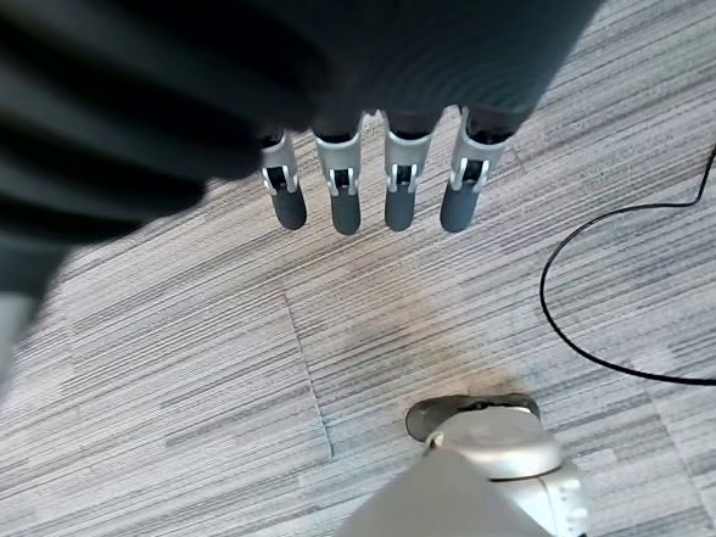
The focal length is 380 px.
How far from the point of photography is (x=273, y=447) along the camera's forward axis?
59.0cm

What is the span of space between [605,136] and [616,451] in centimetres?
44.5

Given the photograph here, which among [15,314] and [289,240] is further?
[289,240]

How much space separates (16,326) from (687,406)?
0.706 meters

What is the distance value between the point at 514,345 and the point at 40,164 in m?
0.579

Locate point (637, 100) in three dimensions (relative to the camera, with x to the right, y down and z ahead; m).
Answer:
(0.402, -0.241, 0.584)

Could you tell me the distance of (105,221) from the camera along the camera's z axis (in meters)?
0.103

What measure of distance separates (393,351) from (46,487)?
0.680 metres

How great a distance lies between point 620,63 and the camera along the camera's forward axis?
0.596 m

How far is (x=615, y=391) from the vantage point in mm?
538

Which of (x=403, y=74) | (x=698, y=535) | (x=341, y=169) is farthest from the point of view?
(x=698, y=535)

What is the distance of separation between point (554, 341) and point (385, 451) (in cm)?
29.1

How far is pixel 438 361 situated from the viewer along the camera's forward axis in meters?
0.572

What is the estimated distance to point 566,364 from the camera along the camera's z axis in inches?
21.63

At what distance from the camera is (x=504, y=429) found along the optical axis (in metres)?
0.375

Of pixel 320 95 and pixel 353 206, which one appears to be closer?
pixel 320 95

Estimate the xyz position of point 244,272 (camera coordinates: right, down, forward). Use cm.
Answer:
(-19.3, 0.7, 64.5)

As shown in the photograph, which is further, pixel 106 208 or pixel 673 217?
pixel 673 217

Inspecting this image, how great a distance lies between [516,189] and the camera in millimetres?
595

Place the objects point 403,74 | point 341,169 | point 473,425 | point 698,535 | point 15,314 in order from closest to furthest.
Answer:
point 403,74 → point 15,314 → point 341,169 → point 473,425 → point 698,535

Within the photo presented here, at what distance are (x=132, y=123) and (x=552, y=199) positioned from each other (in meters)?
0.607

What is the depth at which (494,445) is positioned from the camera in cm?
32.7

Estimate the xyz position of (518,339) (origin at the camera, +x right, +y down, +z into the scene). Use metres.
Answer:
(0.232, 0.103, 0.562)
